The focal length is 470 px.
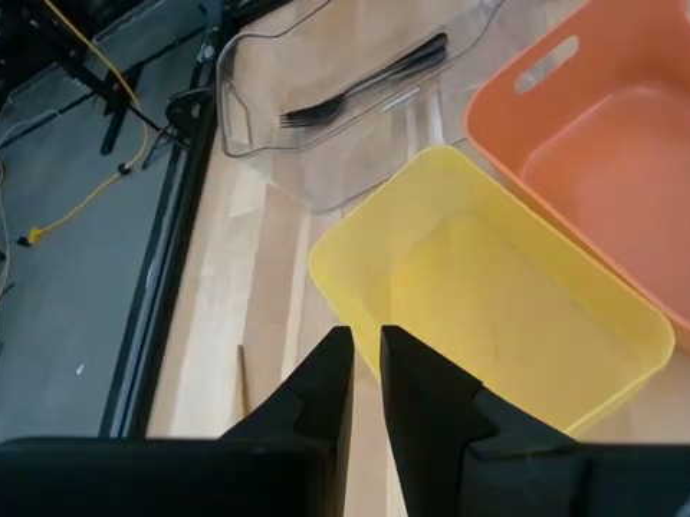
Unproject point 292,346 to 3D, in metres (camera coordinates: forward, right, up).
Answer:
(0.383, -0.044, -0.073)

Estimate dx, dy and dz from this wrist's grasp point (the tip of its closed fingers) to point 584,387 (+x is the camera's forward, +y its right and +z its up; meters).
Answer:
(0.162, 0.132, -0.053)

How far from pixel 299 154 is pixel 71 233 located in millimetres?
2530

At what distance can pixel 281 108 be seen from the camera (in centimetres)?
53.7

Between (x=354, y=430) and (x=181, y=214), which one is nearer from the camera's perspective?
(x=354, y=430)

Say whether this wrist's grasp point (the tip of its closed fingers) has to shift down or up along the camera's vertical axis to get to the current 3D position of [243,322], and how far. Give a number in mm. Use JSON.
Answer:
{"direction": "down", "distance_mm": 38}

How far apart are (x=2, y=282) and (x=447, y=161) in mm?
3191

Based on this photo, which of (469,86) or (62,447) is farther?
(469,86)

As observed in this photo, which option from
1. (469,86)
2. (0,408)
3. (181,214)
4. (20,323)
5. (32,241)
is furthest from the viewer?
(32,241)

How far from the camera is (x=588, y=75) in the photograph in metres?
0.32

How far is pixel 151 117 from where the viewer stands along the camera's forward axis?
263.9cm

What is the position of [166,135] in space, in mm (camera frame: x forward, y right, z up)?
(2412, -949, 649)

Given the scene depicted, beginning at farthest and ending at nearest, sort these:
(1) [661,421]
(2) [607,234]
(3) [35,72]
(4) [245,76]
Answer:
(3) [35,72] → (4) [245,76] → (2) [607,234] → (1) [661,421]

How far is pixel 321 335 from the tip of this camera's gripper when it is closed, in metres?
0.27

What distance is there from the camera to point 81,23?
3.33 m

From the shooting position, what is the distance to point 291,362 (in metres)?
0.38

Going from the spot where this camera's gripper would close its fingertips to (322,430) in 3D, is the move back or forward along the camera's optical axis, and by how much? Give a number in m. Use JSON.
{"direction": "back", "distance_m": 0.049}

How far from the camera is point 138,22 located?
3404 mm

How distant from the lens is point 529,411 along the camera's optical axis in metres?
0.28

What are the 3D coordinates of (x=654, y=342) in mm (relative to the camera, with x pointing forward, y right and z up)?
(230, 149, -41)

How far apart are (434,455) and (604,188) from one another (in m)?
0.30

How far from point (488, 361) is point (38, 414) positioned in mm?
2266

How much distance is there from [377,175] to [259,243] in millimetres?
133

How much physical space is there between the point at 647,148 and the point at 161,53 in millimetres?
3241

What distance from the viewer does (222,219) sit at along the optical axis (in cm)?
50.0

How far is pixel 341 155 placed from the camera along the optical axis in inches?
17.86

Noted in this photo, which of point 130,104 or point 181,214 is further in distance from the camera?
point 130,104
